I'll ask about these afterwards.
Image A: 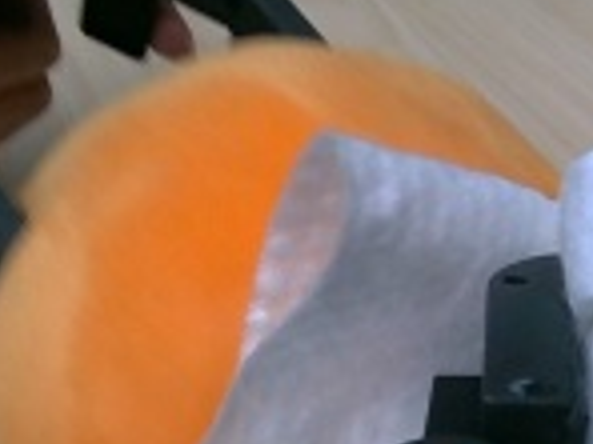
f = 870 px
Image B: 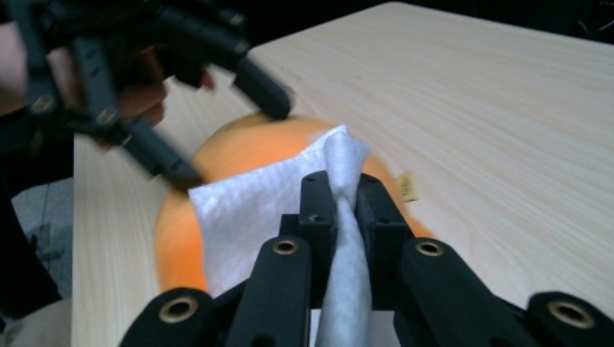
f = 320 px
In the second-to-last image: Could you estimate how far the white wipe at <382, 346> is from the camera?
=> 10.7 cm
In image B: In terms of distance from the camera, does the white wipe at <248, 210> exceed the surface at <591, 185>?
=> no
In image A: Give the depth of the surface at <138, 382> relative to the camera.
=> 12.4 cm
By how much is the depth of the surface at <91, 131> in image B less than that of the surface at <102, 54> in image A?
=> 24.1 cm
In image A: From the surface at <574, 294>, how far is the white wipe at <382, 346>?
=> 2.6 cm
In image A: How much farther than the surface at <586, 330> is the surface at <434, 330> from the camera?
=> 2.1 cm
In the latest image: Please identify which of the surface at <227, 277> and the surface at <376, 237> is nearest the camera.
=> the surface at <376, 237>
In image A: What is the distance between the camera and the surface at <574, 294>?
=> 9.2 cm
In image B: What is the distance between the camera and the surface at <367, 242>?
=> 8.0 cm
